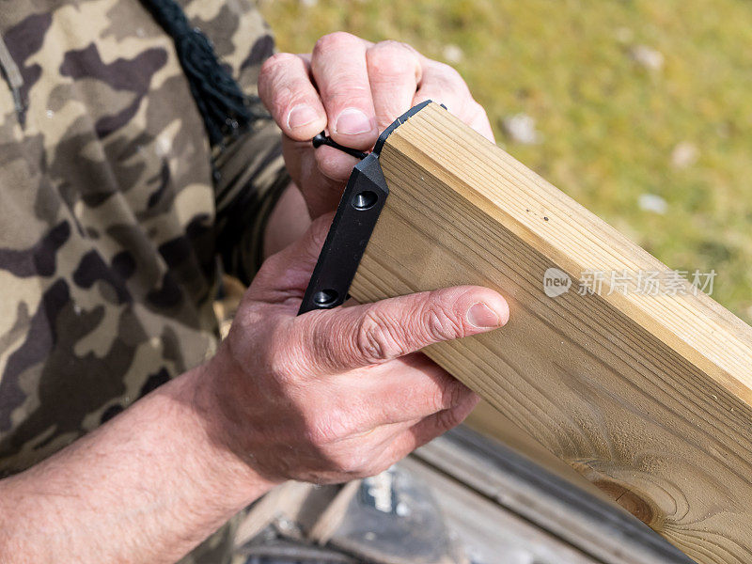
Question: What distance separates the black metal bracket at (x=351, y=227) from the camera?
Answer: It's about 32.0 centimeters away.

